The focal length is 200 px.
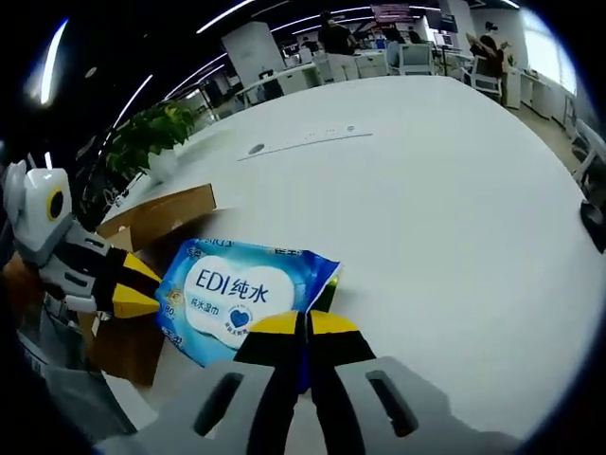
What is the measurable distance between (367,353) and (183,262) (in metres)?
0.193

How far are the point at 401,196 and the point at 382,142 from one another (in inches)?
5.15

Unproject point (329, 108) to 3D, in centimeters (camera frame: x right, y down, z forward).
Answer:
(7.0, -31.1, 47.1)

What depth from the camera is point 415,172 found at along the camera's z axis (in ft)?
0.727

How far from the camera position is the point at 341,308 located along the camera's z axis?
0.152 metres

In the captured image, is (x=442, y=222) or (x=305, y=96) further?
(x=305, y=96)

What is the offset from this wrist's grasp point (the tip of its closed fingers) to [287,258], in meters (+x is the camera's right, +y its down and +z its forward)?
(-0.024, -0.028, 0.029)

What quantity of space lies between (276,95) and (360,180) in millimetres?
4511

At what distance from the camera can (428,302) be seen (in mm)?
127

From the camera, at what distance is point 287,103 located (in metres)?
0.660

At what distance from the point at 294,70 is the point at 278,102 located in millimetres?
2388

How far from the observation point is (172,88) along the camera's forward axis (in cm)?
413.1

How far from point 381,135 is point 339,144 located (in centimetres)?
7.7

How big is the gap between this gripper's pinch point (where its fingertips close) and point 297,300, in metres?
0.018

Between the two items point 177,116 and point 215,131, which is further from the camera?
point 215,131

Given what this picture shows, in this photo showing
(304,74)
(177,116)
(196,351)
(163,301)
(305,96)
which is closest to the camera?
(196,351)

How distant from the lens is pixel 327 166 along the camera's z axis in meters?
0.288

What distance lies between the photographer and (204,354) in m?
0.121

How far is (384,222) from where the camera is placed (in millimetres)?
192

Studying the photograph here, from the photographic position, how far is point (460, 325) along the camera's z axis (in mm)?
103

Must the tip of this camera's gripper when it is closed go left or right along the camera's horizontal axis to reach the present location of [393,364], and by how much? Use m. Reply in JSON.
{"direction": "right", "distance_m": 0.020}

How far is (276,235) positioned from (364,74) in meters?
2.782

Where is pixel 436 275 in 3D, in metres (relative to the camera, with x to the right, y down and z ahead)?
(0.113, 0.043, 0.138)

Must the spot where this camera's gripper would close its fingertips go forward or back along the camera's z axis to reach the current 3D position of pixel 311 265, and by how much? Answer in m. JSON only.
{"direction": "forward", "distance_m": 0.020}

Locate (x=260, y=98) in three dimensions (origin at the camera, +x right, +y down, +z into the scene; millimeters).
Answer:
(-957, -2801, 3740)

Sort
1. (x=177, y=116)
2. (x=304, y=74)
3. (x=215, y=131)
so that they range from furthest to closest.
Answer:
1. (x=304, y=74)
2. (x=215, y=131)
3. (x=177, y=116)

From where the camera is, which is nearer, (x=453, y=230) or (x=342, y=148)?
(x=453, y=230)
